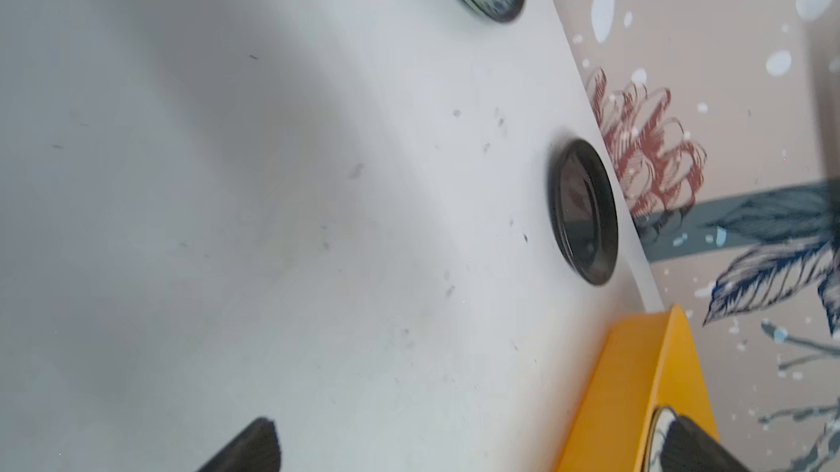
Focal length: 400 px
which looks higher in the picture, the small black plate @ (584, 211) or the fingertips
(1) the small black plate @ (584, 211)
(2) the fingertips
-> (1) the small black plate @ (584, 211)
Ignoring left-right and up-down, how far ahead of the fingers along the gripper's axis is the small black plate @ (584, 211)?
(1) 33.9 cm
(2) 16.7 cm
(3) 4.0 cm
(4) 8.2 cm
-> (1) 33.9 cm
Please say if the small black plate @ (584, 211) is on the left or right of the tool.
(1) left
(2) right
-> (2) right
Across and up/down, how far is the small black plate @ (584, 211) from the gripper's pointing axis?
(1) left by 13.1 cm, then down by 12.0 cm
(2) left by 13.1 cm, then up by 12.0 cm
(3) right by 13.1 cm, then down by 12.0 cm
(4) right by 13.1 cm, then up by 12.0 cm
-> (3) right by 13.1 cm, then down by 12.0 cm
